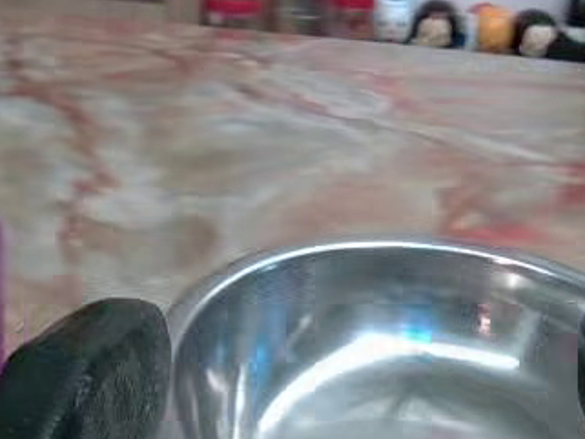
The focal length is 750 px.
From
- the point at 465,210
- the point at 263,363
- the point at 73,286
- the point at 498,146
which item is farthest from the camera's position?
the point at 498,146

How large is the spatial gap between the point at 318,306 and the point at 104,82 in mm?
435

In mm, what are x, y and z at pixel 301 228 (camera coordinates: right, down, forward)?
(5, 5, 392)

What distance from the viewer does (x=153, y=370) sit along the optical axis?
9.8cm

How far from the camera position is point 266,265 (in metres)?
0.249

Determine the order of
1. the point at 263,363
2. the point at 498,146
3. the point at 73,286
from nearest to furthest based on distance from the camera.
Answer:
the point at 263,363 < the point at 73,286 < the point at 498,146

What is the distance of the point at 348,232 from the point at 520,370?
0.502 feet

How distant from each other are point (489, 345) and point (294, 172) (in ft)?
0.760

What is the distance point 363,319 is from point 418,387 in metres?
0.031

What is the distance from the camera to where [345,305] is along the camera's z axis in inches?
10.18

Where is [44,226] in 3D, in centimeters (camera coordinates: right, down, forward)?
(-12.5, 0.4, 37.5)

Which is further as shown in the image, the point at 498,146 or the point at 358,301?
the point at 498,146

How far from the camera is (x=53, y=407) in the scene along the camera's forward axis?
0.067m

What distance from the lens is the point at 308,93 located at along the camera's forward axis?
637mm

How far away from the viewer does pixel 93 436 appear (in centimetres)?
7.1

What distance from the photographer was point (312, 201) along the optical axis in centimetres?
42.7

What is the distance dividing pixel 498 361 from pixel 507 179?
0.805 feet

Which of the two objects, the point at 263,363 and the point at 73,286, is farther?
the point at 73,286

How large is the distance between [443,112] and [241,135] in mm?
193

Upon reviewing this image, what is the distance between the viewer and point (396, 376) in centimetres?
25.7

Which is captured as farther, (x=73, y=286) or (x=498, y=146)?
(x=498, y=146)

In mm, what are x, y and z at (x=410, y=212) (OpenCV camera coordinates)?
(68, -4, 422)

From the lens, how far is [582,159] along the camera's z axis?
21.00 inches
